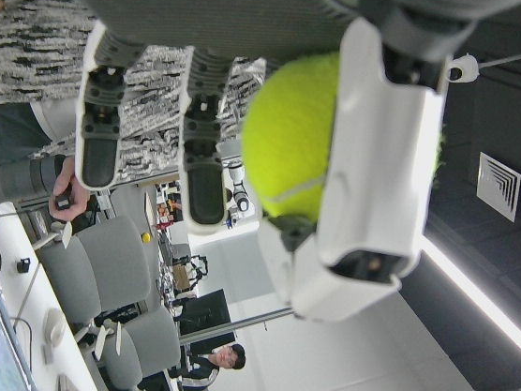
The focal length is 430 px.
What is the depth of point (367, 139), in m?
0.069
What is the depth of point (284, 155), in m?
0.099
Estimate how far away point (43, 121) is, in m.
1.016
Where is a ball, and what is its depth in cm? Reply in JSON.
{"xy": [289, 123], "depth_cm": 9.8}
